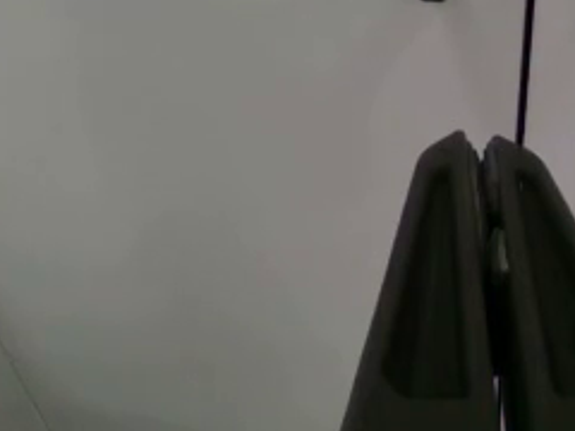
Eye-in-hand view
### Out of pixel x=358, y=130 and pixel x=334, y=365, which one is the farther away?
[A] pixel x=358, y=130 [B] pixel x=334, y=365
B

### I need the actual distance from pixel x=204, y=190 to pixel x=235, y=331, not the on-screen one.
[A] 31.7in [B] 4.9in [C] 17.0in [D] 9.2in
B

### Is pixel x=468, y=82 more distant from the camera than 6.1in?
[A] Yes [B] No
A

